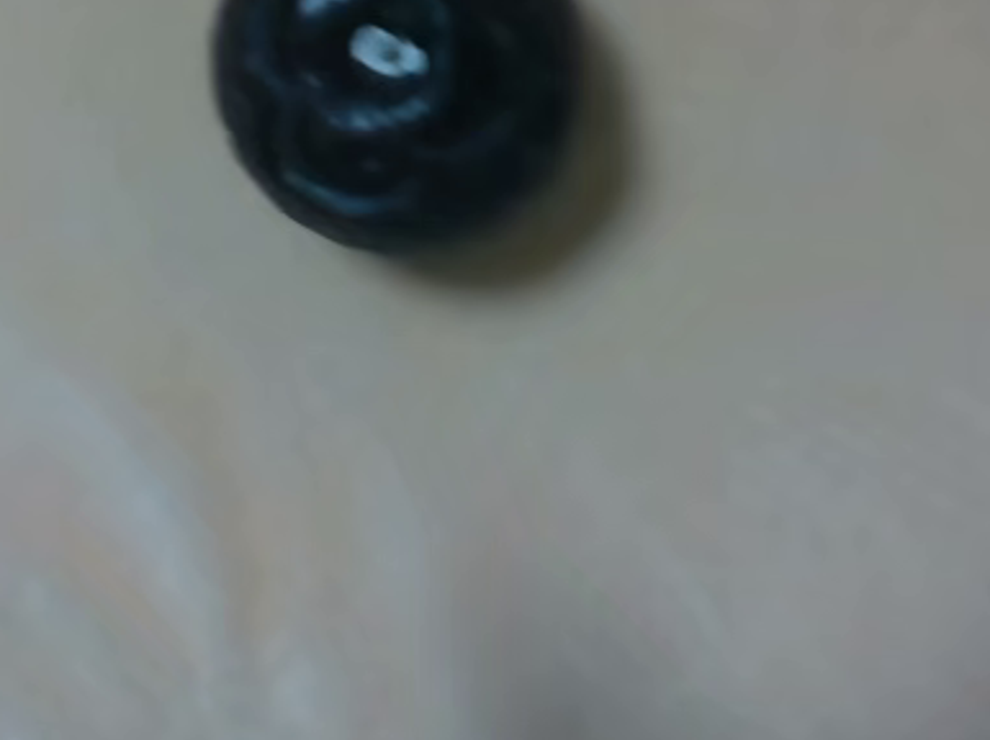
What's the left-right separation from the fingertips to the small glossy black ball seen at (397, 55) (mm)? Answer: left 2 mm
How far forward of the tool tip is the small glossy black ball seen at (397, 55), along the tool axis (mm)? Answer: about 114 mm
